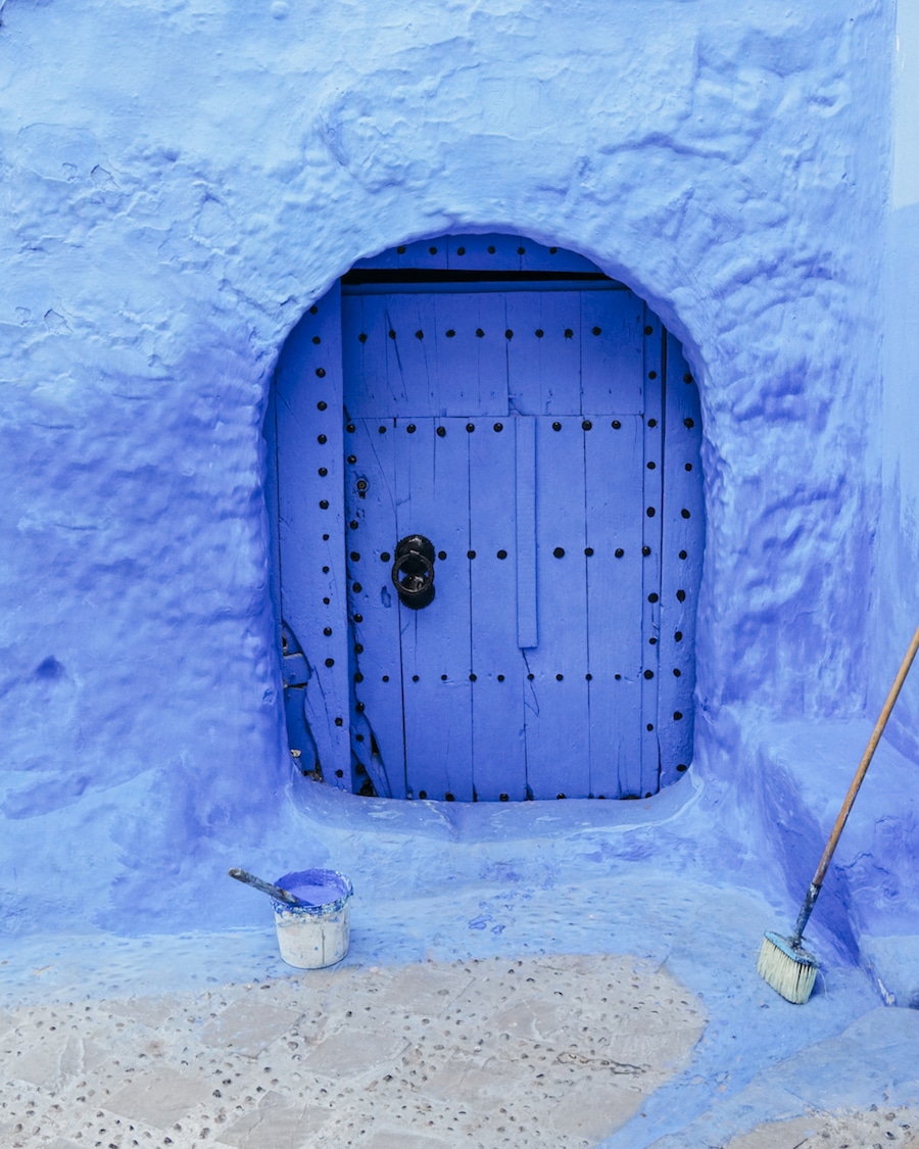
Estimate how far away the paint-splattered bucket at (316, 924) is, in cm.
267.0
